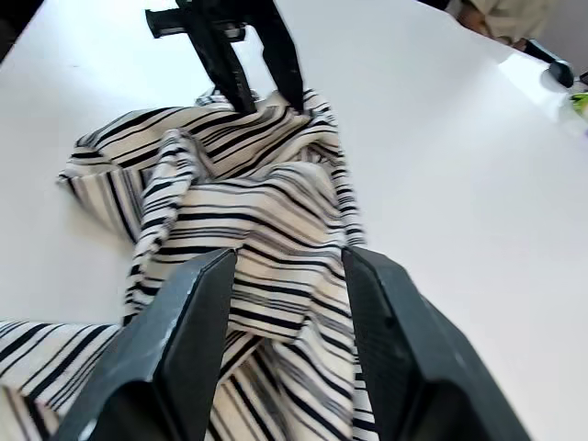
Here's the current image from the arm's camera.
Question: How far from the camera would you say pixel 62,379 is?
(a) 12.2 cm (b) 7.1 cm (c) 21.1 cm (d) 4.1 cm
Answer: a

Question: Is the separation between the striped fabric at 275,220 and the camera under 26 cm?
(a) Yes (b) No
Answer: a

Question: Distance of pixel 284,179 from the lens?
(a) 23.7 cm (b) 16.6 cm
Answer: b

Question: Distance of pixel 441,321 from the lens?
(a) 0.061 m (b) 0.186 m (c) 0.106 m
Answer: a

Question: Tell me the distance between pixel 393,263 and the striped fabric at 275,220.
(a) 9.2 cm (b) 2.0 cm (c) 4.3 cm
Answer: a

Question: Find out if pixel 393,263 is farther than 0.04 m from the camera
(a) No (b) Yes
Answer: b

